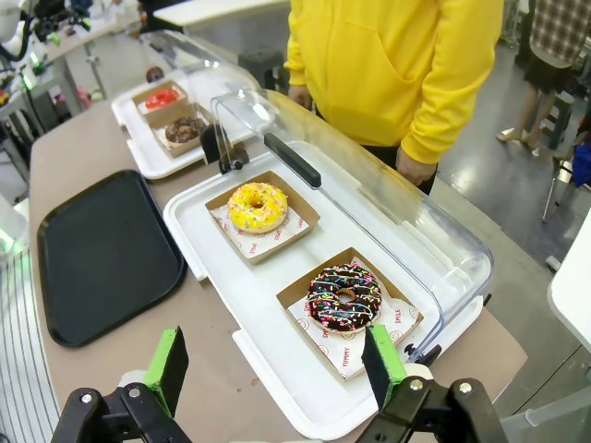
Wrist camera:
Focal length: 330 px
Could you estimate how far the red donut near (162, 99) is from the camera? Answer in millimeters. Close to 798 millimeters.
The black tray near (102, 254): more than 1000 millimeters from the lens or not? No.
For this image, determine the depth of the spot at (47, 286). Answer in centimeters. 47.5 centimeters, roughly.
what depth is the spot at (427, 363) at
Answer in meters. Depth: 0.338 meters.
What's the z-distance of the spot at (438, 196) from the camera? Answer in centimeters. Approximately 171.6 centimeters.
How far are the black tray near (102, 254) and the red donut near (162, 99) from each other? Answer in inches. That's roughly 19.0 inches.
